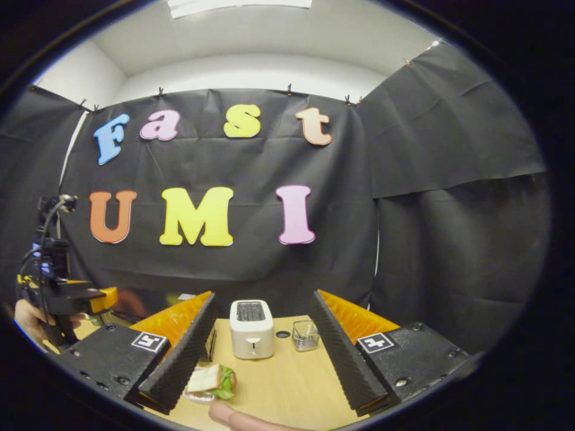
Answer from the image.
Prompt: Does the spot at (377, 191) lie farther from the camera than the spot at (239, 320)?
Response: Yep.

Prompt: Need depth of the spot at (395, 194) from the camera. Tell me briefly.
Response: About 0.783 m.

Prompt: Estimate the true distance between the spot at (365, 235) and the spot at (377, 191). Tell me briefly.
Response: It comes to 0.261 m.

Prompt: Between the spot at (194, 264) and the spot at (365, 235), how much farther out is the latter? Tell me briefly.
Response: 0.143 m more distance.

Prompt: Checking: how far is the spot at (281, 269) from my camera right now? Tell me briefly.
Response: Somewhere near 0.856 m.

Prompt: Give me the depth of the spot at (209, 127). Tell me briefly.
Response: Maybe 0.857 m.

